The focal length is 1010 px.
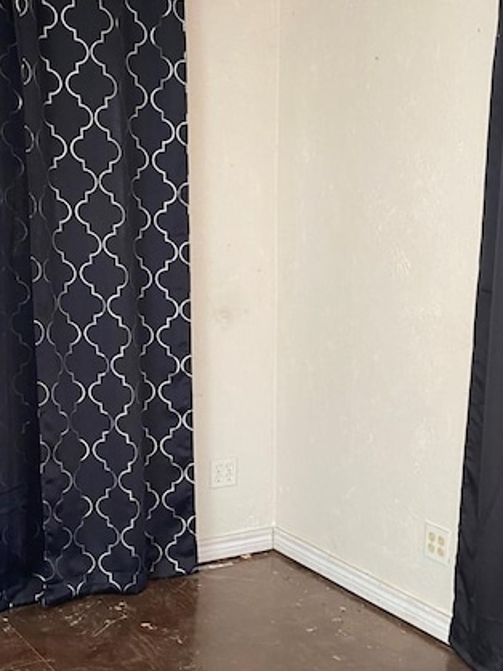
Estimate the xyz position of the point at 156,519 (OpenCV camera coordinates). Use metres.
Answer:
(-0.34, 0.67, 3.64)

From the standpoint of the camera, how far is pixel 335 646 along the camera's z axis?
10.1 ft

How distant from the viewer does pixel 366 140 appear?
3348 mm

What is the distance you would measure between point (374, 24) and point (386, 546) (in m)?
1.71

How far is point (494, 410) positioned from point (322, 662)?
0.93 metres

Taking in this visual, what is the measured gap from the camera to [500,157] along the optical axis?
275cm

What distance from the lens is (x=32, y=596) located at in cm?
343

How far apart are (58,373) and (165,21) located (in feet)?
4.01

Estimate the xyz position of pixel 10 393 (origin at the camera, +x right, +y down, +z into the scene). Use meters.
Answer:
(-0.78, 0.19, 3.36)

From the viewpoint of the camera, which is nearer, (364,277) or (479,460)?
(479,460)

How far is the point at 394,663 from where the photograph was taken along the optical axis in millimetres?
2955

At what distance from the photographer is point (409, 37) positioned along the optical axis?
315 cm

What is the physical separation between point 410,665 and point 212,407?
1.29 metres

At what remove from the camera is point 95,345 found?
3.42 meters

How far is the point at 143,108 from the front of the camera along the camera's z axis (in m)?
3.48

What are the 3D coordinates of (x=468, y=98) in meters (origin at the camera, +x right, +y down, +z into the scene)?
(0.63, -0.68, 2.93)

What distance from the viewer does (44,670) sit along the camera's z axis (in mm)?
2948

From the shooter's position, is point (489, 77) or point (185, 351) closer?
point (489, 77)

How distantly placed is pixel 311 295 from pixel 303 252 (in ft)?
0.53

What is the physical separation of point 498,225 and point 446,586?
115 cm

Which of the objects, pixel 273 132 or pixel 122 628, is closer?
pixel 122 628
